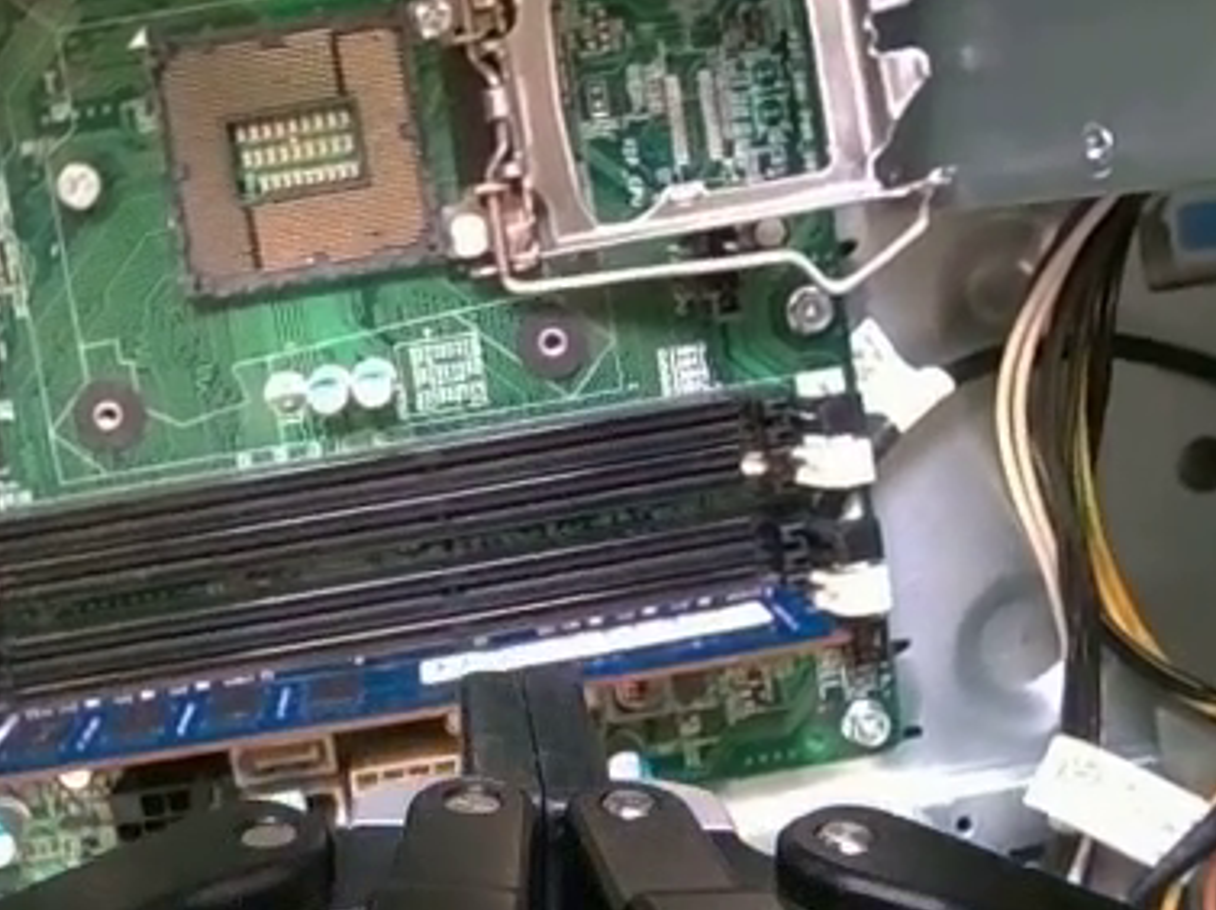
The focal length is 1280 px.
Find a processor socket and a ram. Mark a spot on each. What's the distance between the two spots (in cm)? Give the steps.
Processor socket: at (301, 156), depth ~ 20.9 cm
Ram: at (395, 695), depth ~ 19.4 cm
Offset across the image ~ 8.6 cm
Depth offset = 20.9 - 19.4 = 1.5 cm
Straight-line distance = sqrt(offset across the image**2 + depth offset**2) = sqrt(8.6**2 + 1.5**2) = 8.7 cm
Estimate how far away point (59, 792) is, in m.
0.22
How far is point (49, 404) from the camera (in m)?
0.21
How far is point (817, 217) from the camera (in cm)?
21.2
